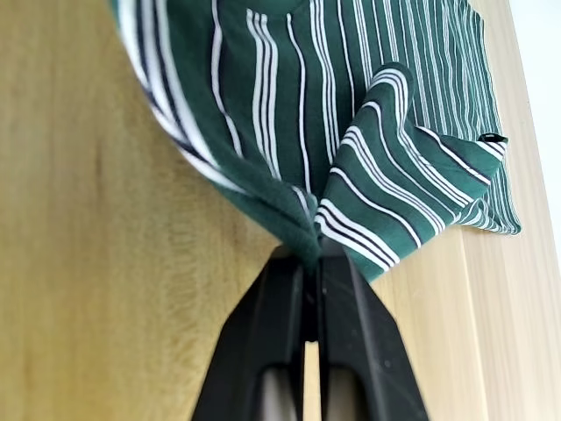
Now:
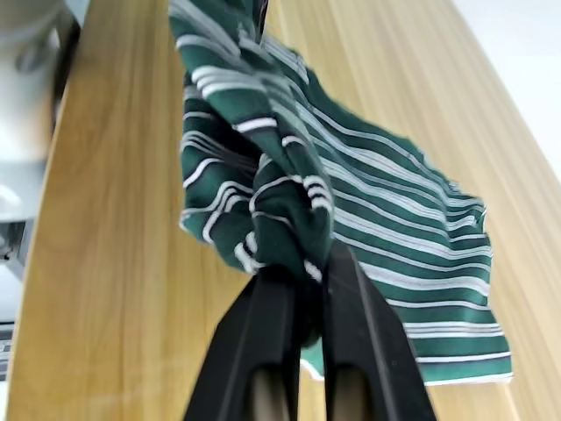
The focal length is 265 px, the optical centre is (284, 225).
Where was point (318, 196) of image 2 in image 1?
moved
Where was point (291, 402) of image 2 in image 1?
on the gripper
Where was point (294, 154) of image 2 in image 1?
moved
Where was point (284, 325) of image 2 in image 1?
on the gripper
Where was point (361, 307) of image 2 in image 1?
on the gripper
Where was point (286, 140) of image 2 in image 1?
moved
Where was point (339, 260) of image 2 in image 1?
on the gripper
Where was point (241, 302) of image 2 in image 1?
on the gripper
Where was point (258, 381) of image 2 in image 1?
on the gripper
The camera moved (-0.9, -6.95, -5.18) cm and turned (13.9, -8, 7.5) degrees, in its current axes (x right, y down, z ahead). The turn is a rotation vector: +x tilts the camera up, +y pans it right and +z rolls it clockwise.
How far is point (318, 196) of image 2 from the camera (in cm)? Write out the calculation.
Match in image 1: it moved, so can't triangulate
Depth ≈ 7.8 cm
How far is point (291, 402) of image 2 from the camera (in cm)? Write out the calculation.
Match in image 1: it moves with the camera, so can't triangulate
Depth ≈ 6.2 cm
